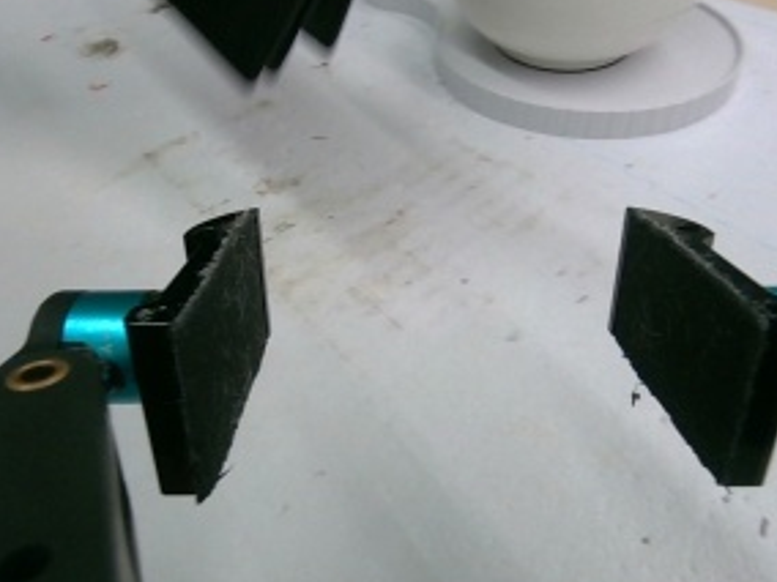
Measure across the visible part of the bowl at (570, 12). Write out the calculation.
True size ≈ 10.6 cm
Edge pixels: (461, 13), (685, 13)
Size in the image = 685 - 461 = 224 px
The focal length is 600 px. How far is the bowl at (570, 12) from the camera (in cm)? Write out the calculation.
Depth = focal length × true size / size in the image = 600 × 10.6 / 224 = 28.4 cm
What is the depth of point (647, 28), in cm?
27.8
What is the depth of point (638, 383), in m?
0.19
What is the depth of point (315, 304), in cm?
22.6
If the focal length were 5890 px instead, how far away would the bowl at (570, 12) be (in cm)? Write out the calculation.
Depth = focal length × true size / size in the image = 5890 × 10.6 / 224 = 278.7 cm
